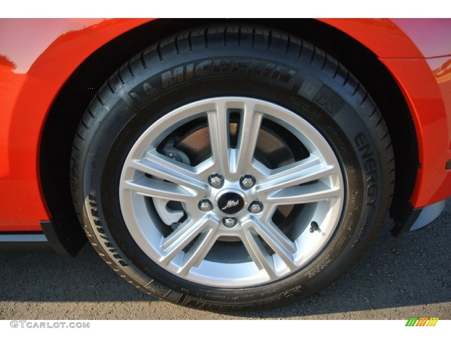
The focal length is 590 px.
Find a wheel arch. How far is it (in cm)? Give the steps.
Position in the image: (164, 27)
Endpoints: (50, 111), (399, 89)
Apparent span = √((399 − 50)² + (111 − 89)²) = 350 px
Actual span ≈ 73.5 cm
Depth = focal length × actual span ÷ apparent span = 590 × 73.5 ÷ 350 = 123.9 cm
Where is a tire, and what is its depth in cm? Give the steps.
Position in the image: (231, 170)
Endpoints: (71, 174), (393, 163)
Apparent span = √((393 − 71)² + (174 − 163)²) = 322 px
Actual span ≈ 67.4 cm
Depth = focal length × actual span ÷ apparent span = 590 × 67.4 ÷ 322 = 123.5 cm
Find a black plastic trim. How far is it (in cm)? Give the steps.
Position in the image: (64, 235)
Endpoints: (49, 221), (79, 250)
Apparent span = √((79 − 49)² + (250 − 221)²) = 42 px
Actual span ≈ 9.4 cm
Depth = focal length × actual span ÷ apparent span = 590 × 9.4 ÷ 42 = 132.0 cm
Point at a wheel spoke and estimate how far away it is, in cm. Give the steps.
Position in the image: (168, 171)
Endpoints: (129, 161), (205, 185)
Apparent span = √((205 − 129)² + (185 − 161)²) = 80 px
Actual span ≈ 16.6 cm
Depth = focal length × actual span ÷ apparent span = 590 × 16.6 ÷ 80 = 122.4 cm
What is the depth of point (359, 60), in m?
1.23
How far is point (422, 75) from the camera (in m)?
1.13
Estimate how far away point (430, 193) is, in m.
1.26
